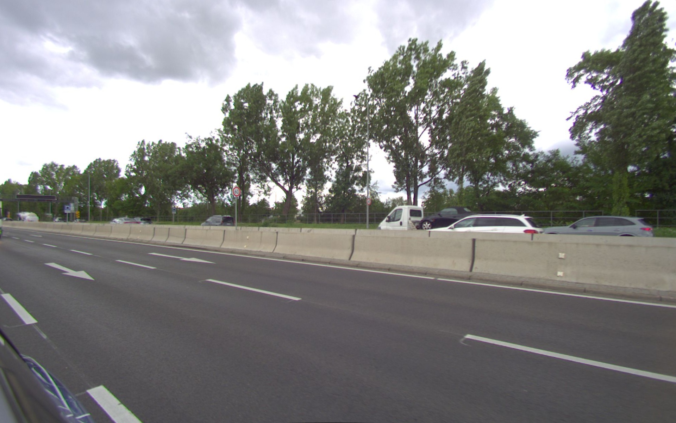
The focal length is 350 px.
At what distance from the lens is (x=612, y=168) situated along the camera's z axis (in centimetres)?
2600

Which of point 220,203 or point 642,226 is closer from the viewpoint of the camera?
point 642,226

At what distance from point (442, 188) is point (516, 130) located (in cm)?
1096

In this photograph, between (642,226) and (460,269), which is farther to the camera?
(642,226)

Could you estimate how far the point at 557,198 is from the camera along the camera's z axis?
1168 inches

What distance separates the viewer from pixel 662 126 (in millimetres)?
19482

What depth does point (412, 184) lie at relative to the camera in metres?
35.9

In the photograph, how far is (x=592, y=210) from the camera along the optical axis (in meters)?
27.2

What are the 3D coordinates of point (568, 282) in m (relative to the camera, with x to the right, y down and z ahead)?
(4.46, 1.34, 6.65)

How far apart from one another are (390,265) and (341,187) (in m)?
32.4

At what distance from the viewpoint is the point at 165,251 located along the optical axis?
15.0 meters

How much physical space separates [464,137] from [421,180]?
9872 mm

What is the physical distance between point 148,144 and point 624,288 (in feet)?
269

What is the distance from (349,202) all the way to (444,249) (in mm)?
32963

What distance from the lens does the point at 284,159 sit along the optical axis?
42.8m

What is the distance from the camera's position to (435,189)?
131ft

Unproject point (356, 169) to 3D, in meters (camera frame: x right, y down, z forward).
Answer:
(2.81, -4.69, 42.02)

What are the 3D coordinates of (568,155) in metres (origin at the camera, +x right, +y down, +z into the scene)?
(20.68, -4.66, 30.85)

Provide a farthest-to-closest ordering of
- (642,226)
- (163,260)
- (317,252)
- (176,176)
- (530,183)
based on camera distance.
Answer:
(176,176), (530,183), (642,226), (163,260), (317,252)

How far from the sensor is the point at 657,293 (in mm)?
5771

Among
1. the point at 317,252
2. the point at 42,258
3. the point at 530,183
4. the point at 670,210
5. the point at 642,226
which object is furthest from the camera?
the point at 530,183

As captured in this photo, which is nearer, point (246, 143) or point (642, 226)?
point (642, 226)

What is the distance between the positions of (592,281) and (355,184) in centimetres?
3528
